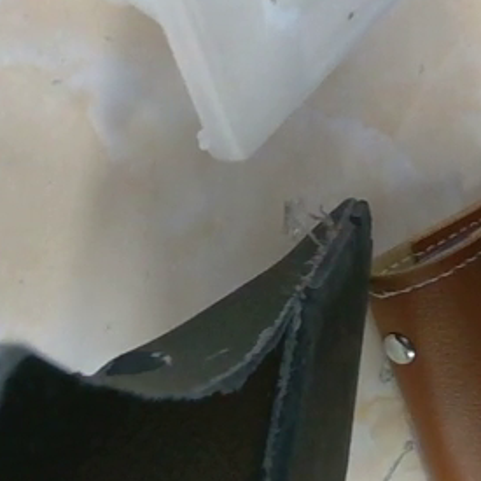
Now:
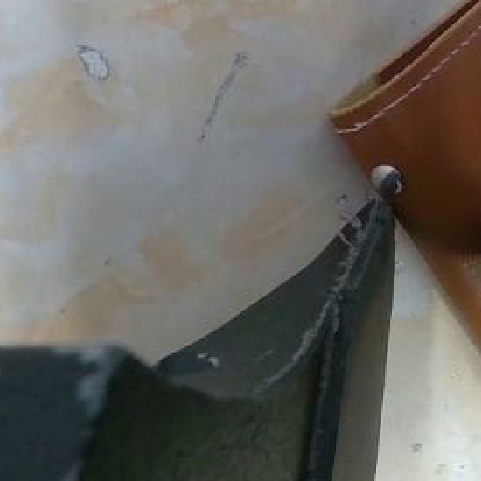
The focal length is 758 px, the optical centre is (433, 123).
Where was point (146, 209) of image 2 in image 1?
out of view
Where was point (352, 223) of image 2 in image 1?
on the gripper
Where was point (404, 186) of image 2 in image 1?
moved
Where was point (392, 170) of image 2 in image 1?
moved
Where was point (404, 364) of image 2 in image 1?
out of view
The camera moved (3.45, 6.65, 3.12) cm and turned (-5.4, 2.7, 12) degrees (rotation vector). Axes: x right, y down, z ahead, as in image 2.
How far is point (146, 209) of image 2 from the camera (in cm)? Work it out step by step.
In image 1: out of view, so can't triangulate
Depth: about 12.6 cm
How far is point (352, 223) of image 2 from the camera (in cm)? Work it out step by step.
In image 1: it moves with the camera, so can't triangulate
Depth: about 13.2 cm
